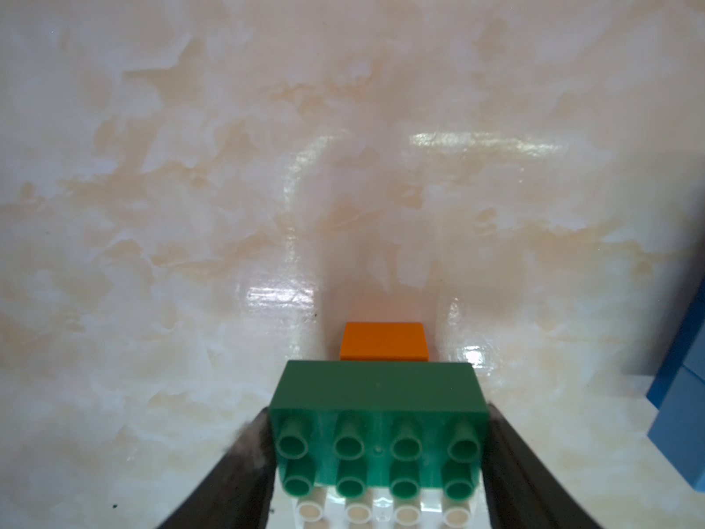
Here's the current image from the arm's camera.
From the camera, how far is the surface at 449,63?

0.090m

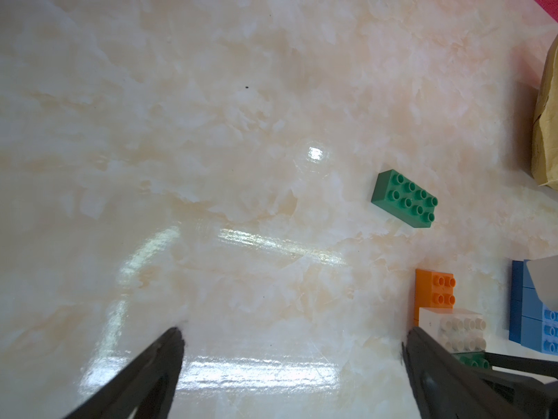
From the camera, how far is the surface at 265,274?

0.192m

